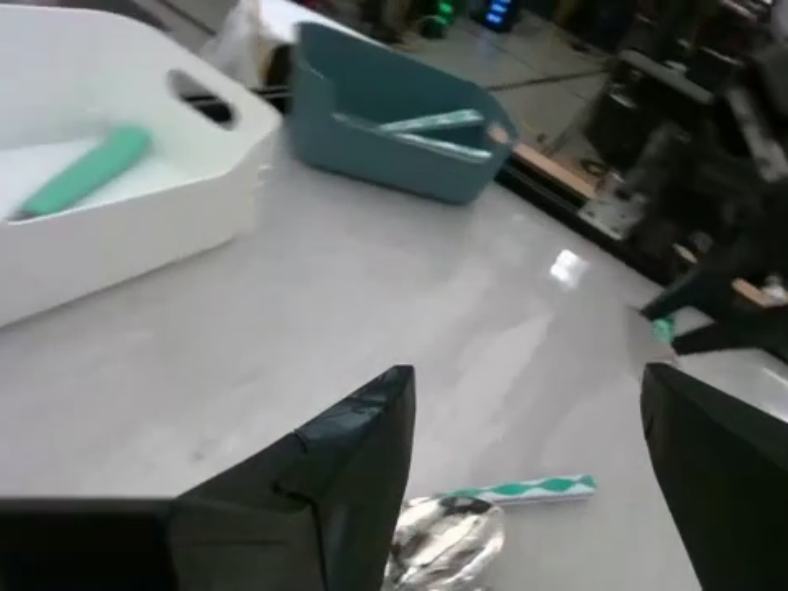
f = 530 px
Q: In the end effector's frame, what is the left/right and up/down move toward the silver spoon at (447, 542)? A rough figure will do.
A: 2 centimeters to the left / 12 centimeters down
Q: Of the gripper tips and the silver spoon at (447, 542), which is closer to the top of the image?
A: The gripper tips
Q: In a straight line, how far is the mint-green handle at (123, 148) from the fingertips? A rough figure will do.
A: 34 centimeters
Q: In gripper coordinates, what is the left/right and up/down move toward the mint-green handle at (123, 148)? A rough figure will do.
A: 23 centimeters to the left / 3 centimeters up
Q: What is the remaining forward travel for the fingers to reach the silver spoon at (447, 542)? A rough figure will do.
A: 8 centimeters
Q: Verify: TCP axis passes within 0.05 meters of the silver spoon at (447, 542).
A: No
